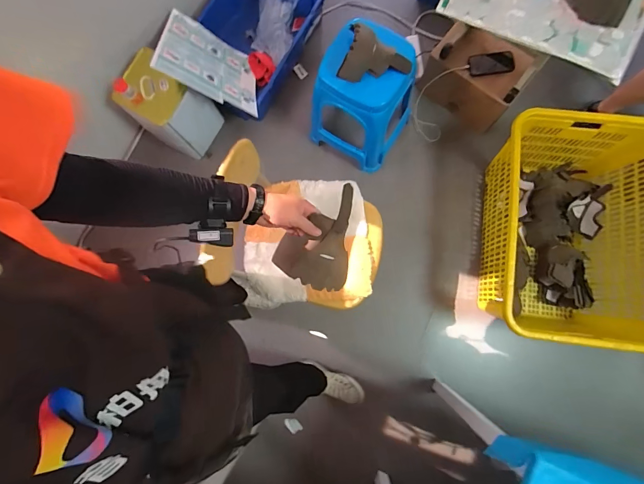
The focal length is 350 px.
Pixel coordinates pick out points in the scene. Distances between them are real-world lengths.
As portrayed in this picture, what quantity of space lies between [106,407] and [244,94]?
4.897 feet

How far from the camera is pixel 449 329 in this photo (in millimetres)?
1529

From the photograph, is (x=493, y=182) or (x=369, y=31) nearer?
(x=369, y=31)

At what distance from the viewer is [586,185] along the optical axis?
1533 mm

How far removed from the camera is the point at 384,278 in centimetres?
166.3

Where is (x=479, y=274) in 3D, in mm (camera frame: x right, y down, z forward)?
(678, 138, 1518)

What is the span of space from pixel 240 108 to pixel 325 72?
1.479 feet

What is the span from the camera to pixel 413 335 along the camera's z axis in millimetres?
1548

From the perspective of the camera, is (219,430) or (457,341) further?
(457,341)

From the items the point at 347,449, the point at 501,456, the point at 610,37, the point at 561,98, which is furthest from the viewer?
the point at 561,98

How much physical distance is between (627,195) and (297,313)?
1415 mm

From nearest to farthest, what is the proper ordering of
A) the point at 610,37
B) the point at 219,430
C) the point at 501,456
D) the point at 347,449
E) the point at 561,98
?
the point at 219,430 → the point at 501,456 → the point at 610,37 → the point at 347,449 → the point at 561,98

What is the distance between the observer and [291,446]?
143.3cm

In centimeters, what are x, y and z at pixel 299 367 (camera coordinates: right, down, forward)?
(-8.2, 45.0, 127.3)

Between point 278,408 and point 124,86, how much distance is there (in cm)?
136.4

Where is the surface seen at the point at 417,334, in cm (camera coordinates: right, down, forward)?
(41.7, 40.3, 154.7)

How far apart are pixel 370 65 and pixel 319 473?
1.521 metres

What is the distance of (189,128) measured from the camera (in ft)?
5.519

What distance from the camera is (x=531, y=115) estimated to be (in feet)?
4.117

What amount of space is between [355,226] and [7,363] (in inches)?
38.03

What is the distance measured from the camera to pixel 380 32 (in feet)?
4.431

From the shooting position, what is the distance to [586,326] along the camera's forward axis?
1.359 m

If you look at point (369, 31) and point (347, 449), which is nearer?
point (369, 31)
